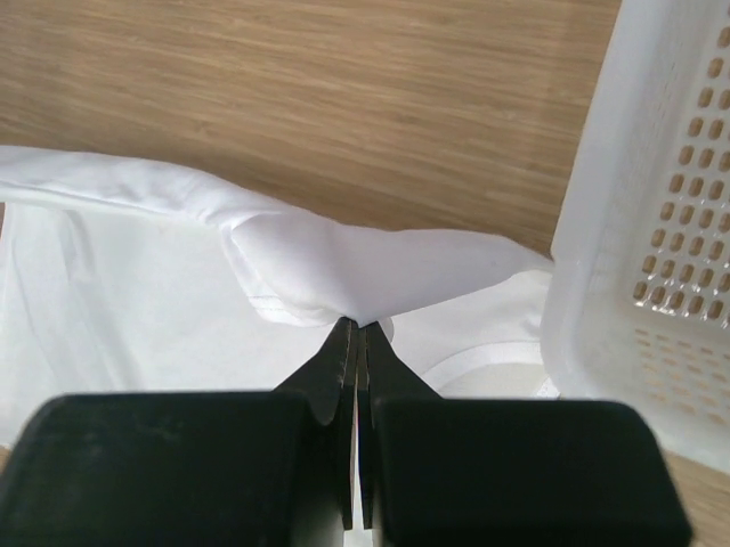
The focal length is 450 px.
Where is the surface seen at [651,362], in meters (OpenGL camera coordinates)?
(0.139, -0.044, -0.216)

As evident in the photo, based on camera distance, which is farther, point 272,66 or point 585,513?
point 272,66

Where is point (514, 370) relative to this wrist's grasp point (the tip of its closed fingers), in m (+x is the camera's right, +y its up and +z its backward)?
(0.101, -0.047, -0.145)

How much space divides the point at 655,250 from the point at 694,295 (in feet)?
0.107

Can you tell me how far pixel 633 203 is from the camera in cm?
23.3

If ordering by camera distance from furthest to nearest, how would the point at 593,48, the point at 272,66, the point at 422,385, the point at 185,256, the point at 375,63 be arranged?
the point at 185,256
the point at 272,66
the point at 375,63
the point at 593,48
the point at 422,385

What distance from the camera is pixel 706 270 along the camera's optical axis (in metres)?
0.249

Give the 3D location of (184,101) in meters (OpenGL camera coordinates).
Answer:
(-0.159, 0.149, -0.385)

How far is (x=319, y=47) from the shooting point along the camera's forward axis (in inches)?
13.14

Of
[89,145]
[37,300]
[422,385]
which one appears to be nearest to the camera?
[422,385]

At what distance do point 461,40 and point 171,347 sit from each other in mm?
347

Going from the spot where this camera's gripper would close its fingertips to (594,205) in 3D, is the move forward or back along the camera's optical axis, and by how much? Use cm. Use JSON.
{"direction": "forward", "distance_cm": 2.9}

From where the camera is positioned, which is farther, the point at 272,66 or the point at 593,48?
the point at 272,66

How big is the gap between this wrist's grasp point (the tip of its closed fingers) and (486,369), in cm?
18.0

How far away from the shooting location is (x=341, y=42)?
0.327 meters

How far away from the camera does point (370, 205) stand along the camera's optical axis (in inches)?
12.84

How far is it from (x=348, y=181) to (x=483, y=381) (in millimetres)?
171

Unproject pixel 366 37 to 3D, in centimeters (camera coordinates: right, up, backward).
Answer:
(0.0, 17.0, -32.0)

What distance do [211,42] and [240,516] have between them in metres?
0.419

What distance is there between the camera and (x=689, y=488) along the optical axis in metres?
0.261

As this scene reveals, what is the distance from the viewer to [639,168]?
0.223m

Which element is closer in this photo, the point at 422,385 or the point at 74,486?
the point at 74,486

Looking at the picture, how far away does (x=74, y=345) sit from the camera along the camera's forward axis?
45.8 cm

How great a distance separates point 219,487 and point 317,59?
353mm

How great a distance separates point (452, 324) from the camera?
30.8 centimetres

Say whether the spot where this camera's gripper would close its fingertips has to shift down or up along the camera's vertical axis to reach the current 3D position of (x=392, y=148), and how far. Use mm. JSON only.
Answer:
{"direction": "up", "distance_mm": 106}

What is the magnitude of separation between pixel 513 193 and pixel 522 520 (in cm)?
28.1
